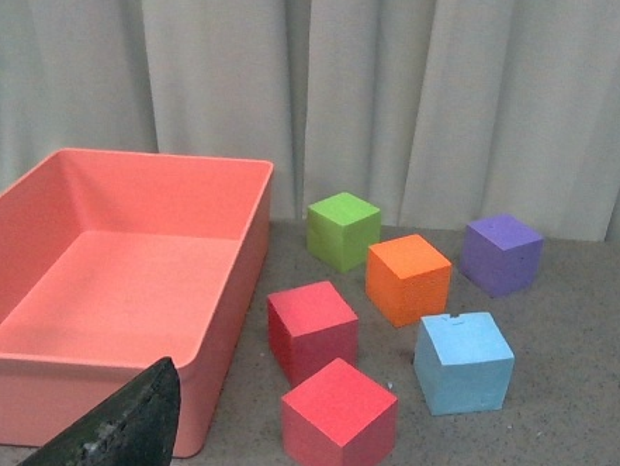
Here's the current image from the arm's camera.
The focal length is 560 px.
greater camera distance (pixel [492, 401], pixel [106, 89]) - Pixel [106, 89]
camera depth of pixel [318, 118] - 665 mm
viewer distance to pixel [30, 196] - 605 mm
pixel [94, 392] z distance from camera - 376 mm
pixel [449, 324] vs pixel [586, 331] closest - Pixel [449, 324]
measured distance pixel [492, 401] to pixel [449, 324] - 74 mm
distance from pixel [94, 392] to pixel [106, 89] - 438 mm
